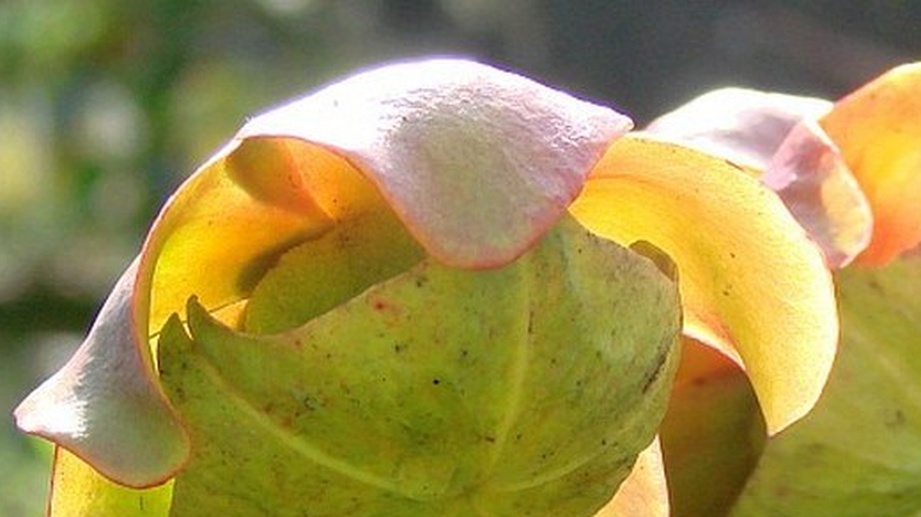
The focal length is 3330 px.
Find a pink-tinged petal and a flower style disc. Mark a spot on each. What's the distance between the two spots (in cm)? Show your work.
Pink-tinged petal: at (456, 149), depth ≈ 18.9 cm
Flower style disc: at (415, 424), depth ≈ 19.9 cm
Gap across the image ≈ 1.6 cm
Depth gap = 19.9 − 18.9 = 1.0 cm
Straight-line distance = √(gap across the image² + depth gap²) = √(1.6² + 1.0²) = 1.9 cm
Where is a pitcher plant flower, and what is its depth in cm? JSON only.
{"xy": [413, 365], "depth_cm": 19.6}
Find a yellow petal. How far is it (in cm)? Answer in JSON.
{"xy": [725, 262], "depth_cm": 21.4}
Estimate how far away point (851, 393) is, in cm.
23.0
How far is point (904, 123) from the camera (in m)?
0.238
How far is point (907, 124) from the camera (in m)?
0.238
